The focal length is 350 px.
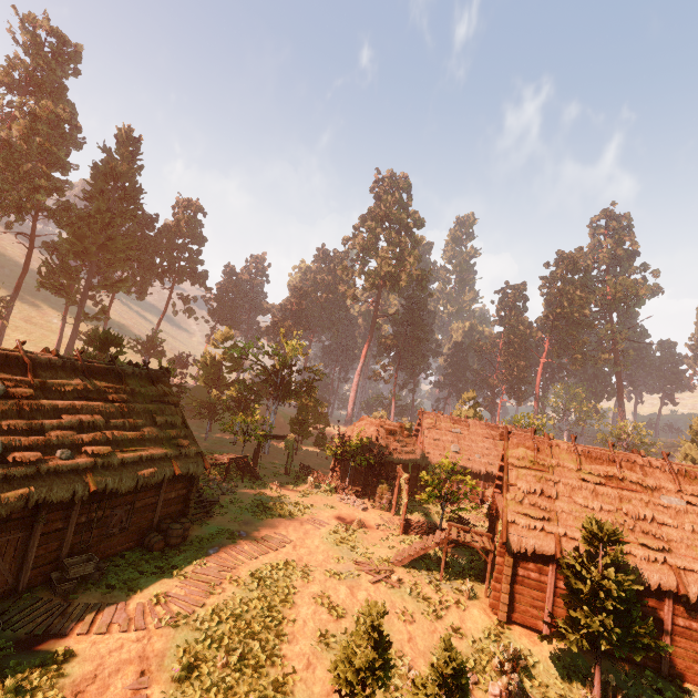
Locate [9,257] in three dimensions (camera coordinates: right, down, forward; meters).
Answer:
(-69.10, -18.62, 72.28)

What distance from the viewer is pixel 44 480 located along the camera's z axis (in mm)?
12094

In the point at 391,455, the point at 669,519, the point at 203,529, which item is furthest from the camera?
the point at 391,455

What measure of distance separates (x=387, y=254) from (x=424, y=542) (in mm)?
57085

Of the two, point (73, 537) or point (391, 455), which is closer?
point (73, 537)

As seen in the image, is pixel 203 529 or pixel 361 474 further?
pixel 361 474

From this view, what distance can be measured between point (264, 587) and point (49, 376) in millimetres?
12477

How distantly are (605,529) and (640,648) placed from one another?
3.72 metres

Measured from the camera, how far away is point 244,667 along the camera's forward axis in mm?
10863

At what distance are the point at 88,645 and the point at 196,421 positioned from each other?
40.9 metres

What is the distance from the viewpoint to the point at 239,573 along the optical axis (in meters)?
15.4

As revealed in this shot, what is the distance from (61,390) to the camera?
48.4ft

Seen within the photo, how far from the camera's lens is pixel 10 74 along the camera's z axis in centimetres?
4385

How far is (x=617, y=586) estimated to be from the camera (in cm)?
1268

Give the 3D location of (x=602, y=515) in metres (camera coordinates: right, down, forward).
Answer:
(11.30, 7.44, 15.78)

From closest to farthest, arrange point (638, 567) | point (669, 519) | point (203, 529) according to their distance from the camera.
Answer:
point (638, 567) → point (669, 519) → point (203, 529)

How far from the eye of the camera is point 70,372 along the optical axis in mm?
15636

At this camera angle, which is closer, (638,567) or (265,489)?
(638,567)

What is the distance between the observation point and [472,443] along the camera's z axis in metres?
36.7

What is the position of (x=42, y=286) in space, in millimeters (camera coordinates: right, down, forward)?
(-36645, -7496, 42481)

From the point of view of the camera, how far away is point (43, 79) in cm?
4519

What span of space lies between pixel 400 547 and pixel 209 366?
111 feet

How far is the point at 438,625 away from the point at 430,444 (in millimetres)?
21889
